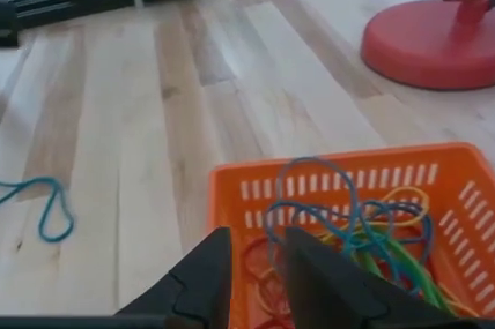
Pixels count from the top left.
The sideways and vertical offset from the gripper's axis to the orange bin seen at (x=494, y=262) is 12.8 centimetres right and 5.2 centimetres down.
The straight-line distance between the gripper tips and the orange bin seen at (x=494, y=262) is 15.4 centimetres.
